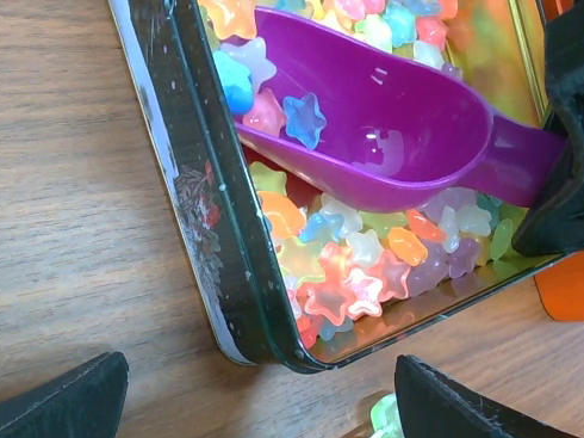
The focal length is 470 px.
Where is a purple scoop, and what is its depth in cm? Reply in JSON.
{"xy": [411, 134], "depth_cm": 18.0}
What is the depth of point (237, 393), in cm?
17.2
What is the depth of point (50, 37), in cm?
15.1
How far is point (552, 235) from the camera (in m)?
0.181
